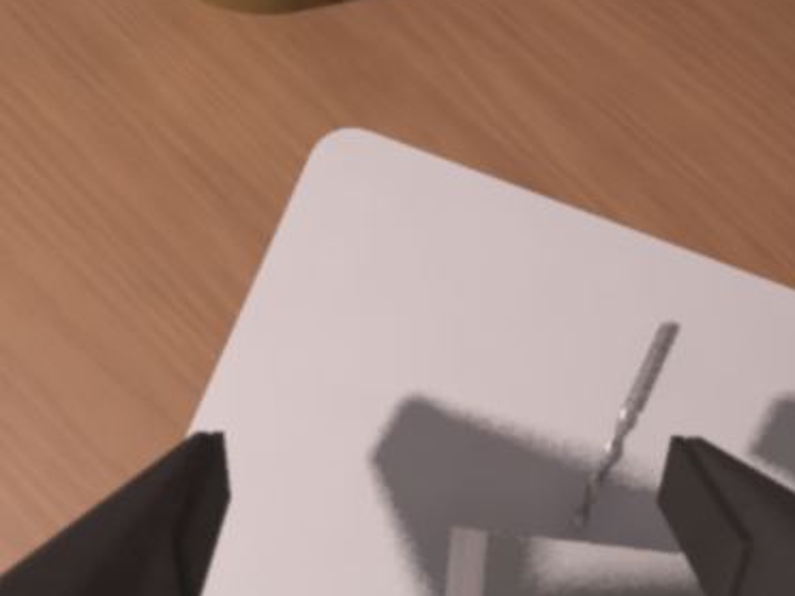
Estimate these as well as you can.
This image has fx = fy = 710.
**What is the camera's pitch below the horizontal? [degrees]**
72 deg

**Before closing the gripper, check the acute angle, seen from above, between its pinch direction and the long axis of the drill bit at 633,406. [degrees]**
62 deg

